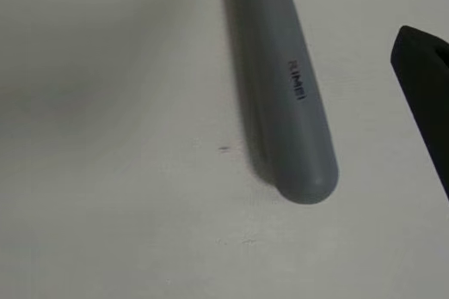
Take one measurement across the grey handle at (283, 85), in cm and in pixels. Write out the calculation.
Actual span ~ 2.2 cm
Endpoints: (251, 94), (314, 78)
Apparent span = sqrt((314 - 251)**2 + (94 - 78)**2) = 65 px
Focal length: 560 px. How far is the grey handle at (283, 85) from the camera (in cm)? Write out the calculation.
Depth = focal length * actual span / apparent span = 560 * 2.2 / 65 = 19.0 cm
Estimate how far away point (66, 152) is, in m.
0.195
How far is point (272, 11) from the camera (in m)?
0.192
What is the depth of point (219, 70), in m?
0.205
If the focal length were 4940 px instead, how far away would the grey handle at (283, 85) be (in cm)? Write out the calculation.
Depth = focal length * actual span / apparent span = 4940 * 2.2 / 65 = 167.2 cm
